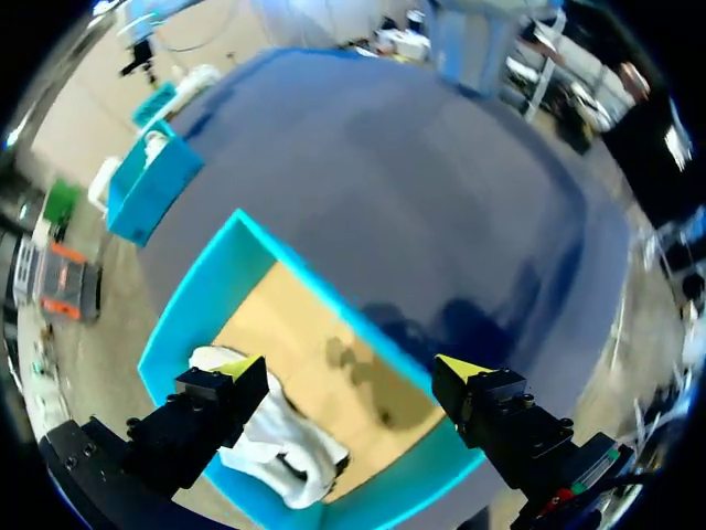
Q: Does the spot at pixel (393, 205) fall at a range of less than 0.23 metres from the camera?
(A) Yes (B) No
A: (B) No
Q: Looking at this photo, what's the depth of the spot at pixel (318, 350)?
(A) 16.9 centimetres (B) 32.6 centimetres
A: (B) 32.6 centimetres
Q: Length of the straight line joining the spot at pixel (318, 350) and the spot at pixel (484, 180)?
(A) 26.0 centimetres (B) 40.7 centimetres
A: (B) 40.7 centimetres
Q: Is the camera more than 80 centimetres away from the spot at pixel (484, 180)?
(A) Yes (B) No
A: (B) No
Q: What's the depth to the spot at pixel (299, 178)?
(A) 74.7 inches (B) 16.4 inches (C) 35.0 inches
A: (B) 16.4 inches
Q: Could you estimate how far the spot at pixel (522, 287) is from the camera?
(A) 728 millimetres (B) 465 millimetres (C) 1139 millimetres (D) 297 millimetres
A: (D) 297 millimetres
